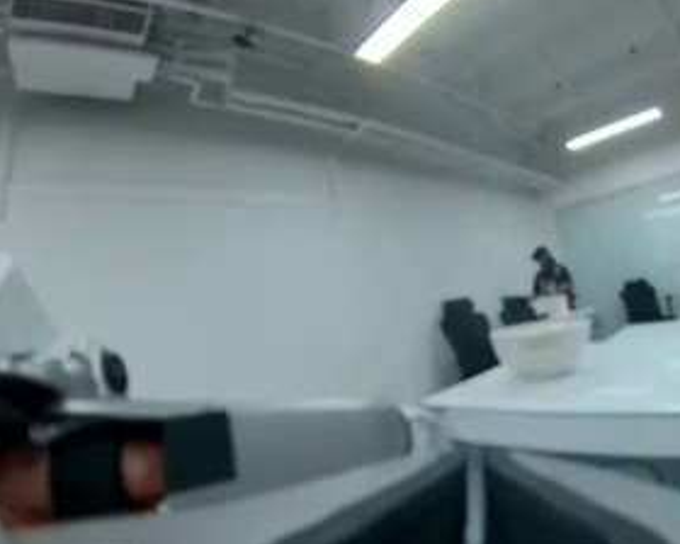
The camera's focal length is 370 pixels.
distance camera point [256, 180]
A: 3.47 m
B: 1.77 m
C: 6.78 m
A
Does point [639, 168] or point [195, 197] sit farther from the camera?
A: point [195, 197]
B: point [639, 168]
B
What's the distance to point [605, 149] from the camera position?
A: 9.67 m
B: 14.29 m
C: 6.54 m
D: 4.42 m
D
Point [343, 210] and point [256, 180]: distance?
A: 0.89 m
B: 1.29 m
A
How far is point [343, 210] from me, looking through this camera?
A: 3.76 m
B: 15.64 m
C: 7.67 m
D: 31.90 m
A
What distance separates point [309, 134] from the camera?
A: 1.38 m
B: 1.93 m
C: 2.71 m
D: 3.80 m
D
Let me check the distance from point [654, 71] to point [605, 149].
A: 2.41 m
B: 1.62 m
B
